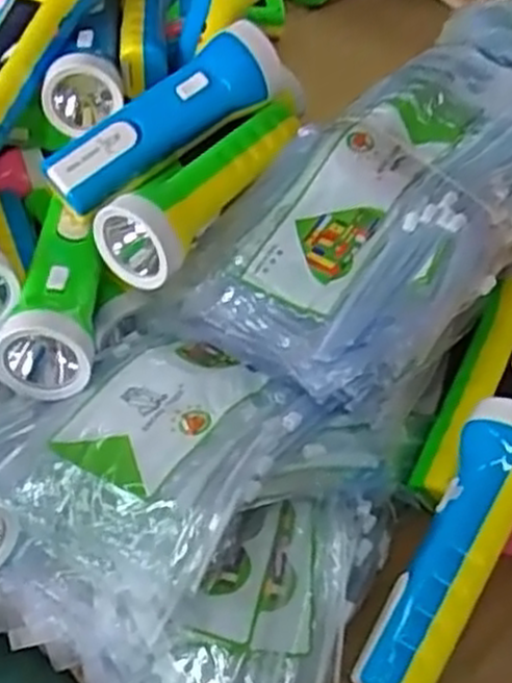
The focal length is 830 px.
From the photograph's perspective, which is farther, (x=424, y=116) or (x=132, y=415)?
(x=424, y=116)

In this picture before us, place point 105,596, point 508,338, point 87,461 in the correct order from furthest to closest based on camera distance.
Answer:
1. point 508,338
2. point 87,461
3. point 105,596

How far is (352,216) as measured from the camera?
50.3 centimetres

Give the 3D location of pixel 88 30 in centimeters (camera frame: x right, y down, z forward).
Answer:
(-11.6, -21.5, 59.3)

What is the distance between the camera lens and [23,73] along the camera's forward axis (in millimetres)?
558

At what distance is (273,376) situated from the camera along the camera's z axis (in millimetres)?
468

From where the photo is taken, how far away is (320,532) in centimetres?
43.2

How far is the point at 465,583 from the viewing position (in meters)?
0.395

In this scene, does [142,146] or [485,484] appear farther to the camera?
[142,146]

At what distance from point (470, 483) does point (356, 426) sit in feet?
0.227

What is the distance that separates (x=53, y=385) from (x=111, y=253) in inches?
3.26

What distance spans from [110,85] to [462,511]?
14.66 inches

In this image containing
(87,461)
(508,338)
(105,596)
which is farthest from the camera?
(508,338)

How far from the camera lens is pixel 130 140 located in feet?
1.728

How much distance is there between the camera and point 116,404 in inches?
17.97

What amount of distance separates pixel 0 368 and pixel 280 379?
15.5 centimetres

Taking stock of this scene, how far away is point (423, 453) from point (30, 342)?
0.230 metres

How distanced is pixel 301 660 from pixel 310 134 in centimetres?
31.6

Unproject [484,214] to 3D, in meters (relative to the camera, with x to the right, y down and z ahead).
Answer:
(0.128, -0.070, 0.477)

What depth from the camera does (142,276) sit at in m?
0.489

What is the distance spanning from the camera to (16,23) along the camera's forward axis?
58.1cm

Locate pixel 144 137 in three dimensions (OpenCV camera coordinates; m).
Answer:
(-0.070, -0.127, 0.531)

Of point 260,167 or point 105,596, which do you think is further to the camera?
point 260,167
